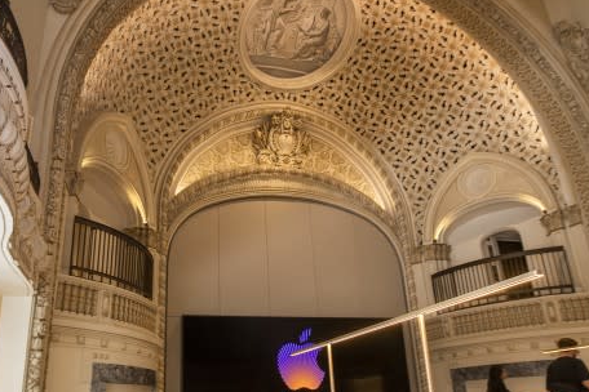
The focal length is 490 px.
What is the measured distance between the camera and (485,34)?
10592 mm

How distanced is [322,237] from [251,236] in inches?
76.0

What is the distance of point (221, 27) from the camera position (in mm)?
10189

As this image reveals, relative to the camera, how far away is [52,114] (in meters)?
6.16

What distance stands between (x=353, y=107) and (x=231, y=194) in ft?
12.0

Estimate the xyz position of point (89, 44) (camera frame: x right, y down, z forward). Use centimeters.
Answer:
(-304, -223, 699)

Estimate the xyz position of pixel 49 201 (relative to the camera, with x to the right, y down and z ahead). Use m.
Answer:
(-3.12, 0.07, 5.85)

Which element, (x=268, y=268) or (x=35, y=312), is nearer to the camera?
(x=35, y=312)

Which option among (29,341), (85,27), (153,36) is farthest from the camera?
(153,36)

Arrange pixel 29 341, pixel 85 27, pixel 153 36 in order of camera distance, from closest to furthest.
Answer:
1. pixel 29 341
2. pixel 85 27
3. pixel 153 36

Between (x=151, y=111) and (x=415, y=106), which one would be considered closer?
(x=151, y=111)

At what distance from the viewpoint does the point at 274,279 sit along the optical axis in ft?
39.0

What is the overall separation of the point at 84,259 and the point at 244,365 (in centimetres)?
476

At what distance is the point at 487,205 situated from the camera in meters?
12.0

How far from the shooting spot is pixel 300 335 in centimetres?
1121

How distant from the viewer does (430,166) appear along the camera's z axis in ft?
40.9

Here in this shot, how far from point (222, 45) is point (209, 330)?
20.2 ft

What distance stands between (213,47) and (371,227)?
6348 millimetres

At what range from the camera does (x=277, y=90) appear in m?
11.7

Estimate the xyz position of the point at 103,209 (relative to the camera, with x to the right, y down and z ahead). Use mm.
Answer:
(-3689, 266, 8974)

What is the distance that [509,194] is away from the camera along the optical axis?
11492mm

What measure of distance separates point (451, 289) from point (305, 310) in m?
3.38

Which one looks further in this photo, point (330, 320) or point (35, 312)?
point (330, 320)
